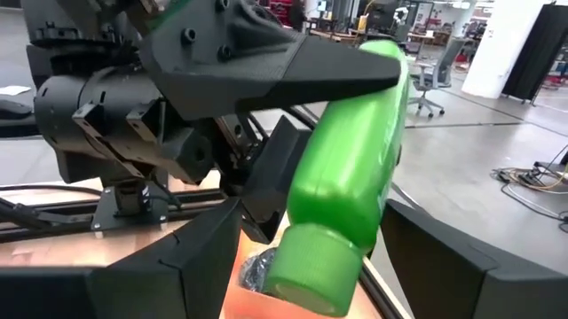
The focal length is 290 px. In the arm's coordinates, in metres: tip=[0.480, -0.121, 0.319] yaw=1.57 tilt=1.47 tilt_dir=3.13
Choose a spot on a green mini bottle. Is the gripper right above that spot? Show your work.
Green mini bottle: pixel (346, 167)
Spot straight below the gripper: (312, 209)
Error right in the picture ≈ 0.004 m
Error up in the picture ≈ -0.020 m, ignoring height (the point only appears above the landing spot because of the viewpoint)
Picture right, in the arm's axes = (cos(yaw), sin(yaw)) = (cos(1.57), sin(1.57)) = (0.001, 1.000)
Picture up, in the arm's axes = (-sin(yaw), cos(yaw)) = (-1.000, 0.001)
Move = error right × picture right + error up × picture up = 0.004 × (0.001, 1.000) + (-0.020) × (-1.000, 0.001) = (0.020, 0.004) m
Goal = tip + move = (0.480, -0.121) + (0.020, 0.004) = (0.500, -0.117) m
Length of the move = √(0.020² + 0.004²) = 0.02040 m
Lined up (within 0.02 m)? 0.02040 ≥ 0.02, so no
